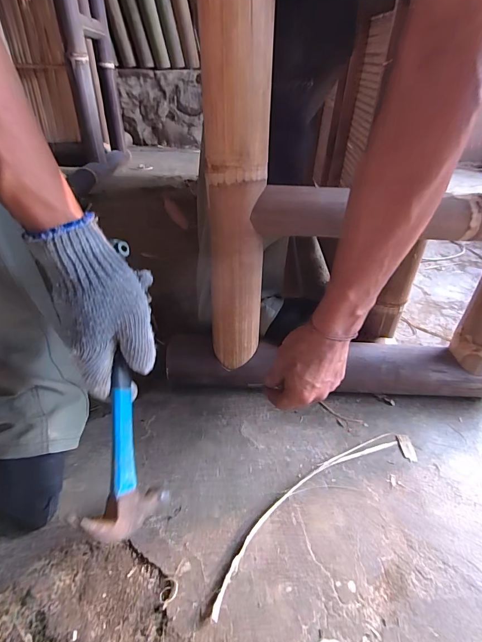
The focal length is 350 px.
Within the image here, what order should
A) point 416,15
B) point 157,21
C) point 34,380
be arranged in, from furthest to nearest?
point 157,21 → point 34,380 → point 416,15

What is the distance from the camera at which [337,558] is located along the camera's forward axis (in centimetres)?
33.6

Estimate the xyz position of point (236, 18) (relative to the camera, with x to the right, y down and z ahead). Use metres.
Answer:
(-0.003, -0.230, 0.269)

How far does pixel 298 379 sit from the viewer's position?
1.204 ft

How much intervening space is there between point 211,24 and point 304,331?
0.895 ft

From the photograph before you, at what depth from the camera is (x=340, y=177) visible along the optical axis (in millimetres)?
834

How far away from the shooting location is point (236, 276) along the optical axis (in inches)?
15.61

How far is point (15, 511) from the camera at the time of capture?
342 mm

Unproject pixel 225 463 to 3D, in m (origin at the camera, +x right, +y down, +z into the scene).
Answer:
(-0.019, 0.175, 0.418)

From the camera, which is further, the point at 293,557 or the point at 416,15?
the point at 293,557

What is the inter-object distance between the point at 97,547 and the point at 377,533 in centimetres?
28.6

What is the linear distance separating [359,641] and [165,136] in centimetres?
211.1

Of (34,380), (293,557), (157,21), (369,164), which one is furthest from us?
(157,21)

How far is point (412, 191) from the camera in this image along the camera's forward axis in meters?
0.248

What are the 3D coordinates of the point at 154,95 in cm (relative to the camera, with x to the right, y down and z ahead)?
(-43.6, -114.5, 180.1)

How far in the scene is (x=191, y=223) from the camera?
103.4 centimetres

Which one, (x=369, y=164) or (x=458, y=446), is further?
(x=458, y=446)

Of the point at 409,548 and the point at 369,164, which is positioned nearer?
the point at 369,164

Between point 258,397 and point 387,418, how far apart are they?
0.597 feet

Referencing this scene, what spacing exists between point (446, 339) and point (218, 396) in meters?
0.435

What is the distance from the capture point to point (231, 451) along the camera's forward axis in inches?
17.04

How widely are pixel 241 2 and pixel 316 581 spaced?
493mm

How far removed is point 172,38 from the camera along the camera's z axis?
1.705m
